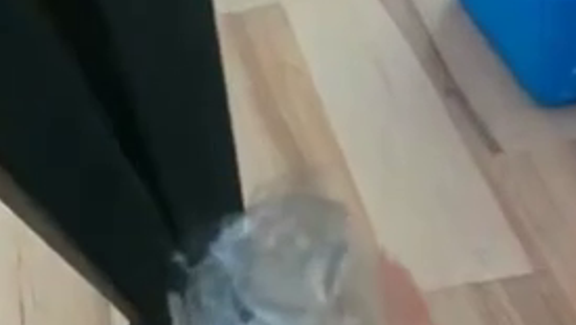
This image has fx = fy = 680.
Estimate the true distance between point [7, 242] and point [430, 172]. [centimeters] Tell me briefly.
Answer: roughly 15.8 centimetres
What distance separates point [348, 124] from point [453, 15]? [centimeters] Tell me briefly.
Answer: Straight line: 8.3 centimetres.
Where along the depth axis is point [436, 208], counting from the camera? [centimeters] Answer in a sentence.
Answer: The camera is 24.7 centimetres from point [436, 208].
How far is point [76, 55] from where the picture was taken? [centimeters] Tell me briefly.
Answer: Around 6.1 centimetres.
